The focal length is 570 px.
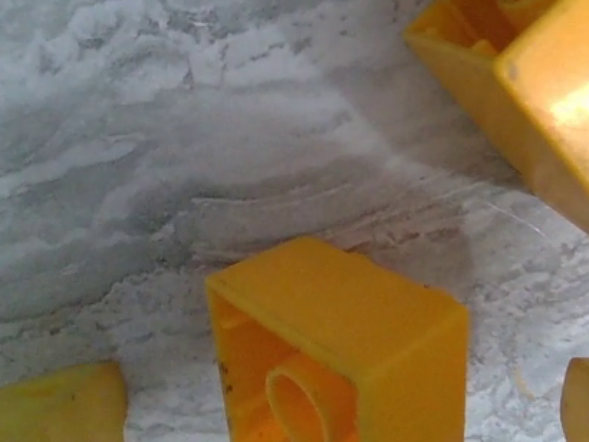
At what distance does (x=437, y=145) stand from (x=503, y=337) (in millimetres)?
41

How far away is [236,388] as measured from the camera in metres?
0.088

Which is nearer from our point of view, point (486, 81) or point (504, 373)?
point (486, 81)

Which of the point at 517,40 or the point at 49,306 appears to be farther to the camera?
the point at 49,306

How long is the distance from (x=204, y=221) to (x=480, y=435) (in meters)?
0.072

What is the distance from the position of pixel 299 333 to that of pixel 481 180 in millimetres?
43

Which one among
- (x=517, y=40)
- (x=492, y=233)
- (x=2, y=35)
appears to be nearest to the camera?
(x=517, y=40)

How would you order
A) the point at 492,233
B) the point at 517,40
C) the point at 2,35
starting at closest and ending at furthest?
the point at 517,40
the point at 2,35
the point at 492,233

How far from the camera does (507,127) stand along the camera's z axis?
2.65 inches

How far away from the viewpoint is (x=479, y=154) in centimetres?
8.9

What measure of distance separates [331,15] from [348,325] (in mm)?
43

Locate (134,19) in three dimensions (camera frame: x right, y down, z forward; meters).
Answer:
(-0.022, -0.027, 0.075)

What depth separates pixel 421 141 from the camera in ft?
0.285

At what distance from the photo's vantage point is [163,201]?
8.6 centimetres

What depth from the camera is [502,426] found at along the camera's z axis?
11.3cm

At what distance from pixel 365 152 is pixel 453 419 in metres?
0.040

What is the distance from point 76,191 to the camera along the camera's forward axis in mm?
84

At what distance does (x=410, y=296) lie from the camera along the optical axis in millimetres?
72

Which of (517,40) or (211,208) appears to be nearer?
(517,40)

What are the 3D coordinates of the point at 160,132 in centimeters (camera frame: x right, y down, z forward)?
(-1.9, -1.3, 8.2)

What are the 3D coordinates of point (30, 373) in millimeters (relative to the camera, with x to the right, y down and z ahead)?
(-43, 25, 96)

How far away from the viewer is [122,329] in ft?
0.310

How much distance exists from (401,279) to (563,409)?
0.041 meters
